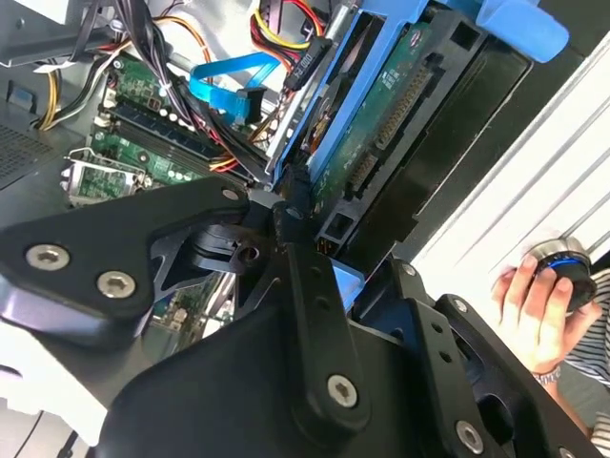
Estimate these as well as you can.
distance from camera to the spot at (x=100, y=157) - 352 mm
closer to viewer the spot at (x=605, y=275) vs the spot at (x=445, y=215) - the spot at (x=445, y=215)
camera range to the spot at (x=300, y=306) - 76 mm
nearest pick (the spot at (x=24, y=322), the spot at (x=292, y=24)) - the spot at (x=24, y=322)
distance camera to the spot at (x=263, y=395) - 63 mm
the spot at (x=24, y=322) / the spot at (x=445, y=215) distance - 194 mm
the spot at (x=605, y=275) to the spot at (x=292, y=24) straight line - 627 mm
